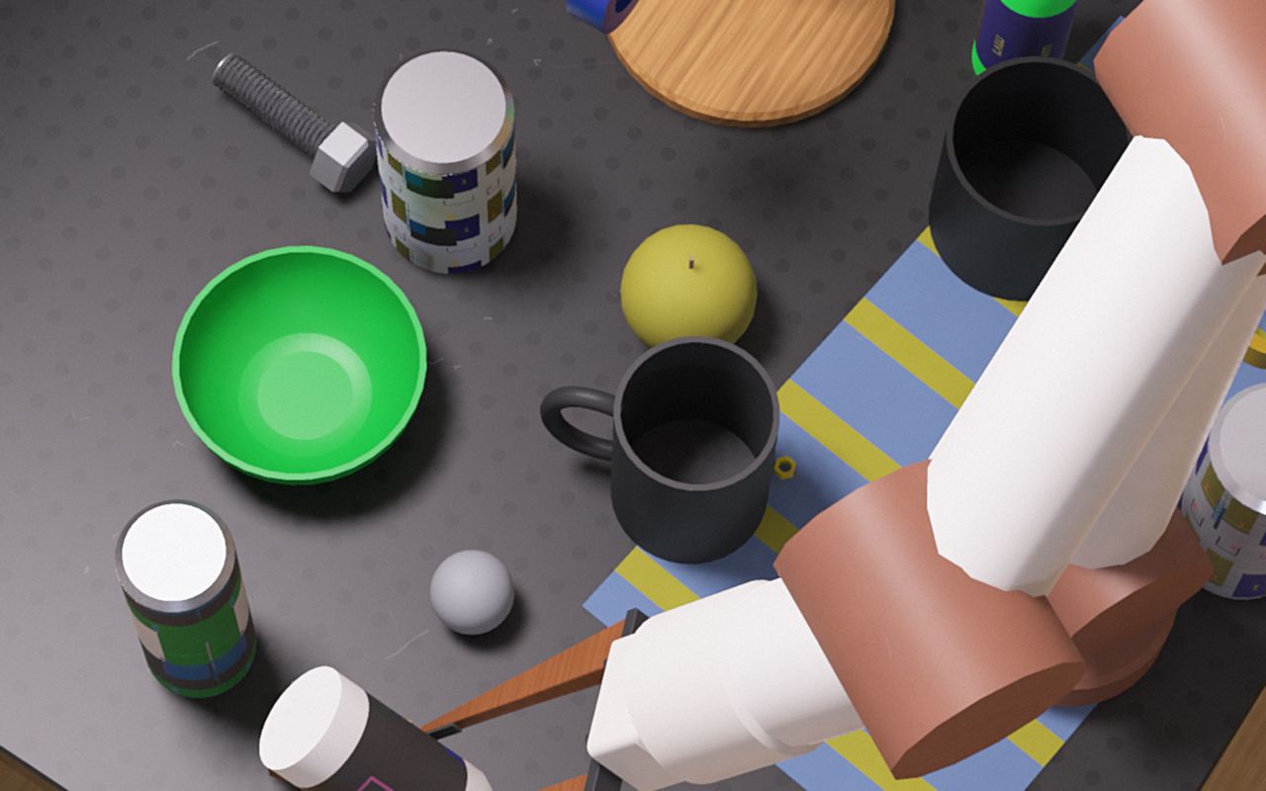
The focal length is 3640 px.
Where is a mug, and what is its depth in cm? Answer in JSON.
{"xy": [1023, 167], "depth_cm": 182.9}
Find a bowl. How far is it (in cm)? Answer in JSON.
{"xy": [300, 365], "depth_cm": 178.1}
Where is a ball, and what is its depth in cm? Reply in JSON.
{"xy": [472, 591], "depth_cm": 170.2}
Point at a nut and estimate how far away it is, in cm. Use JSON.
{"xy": [787, 462], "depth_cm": 176.8}
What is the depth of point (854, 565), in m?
1.266
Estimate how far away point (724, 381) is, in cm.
172.0
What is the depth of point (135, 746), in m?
1.711
